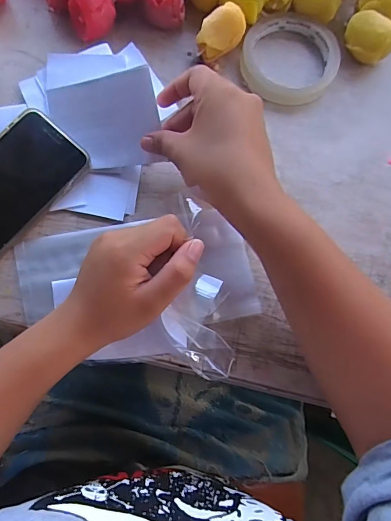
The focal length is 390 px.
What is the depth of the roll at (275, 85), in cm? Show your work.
Endpoints: (239, 60), (340, 60)
Actual size ≈ 9.7 cm
Size in pixels = 340 − 239 = 101 px
Depth = focal length × actual size / size in pixels = 390 × 9.7 / 101 = 37.5 cm
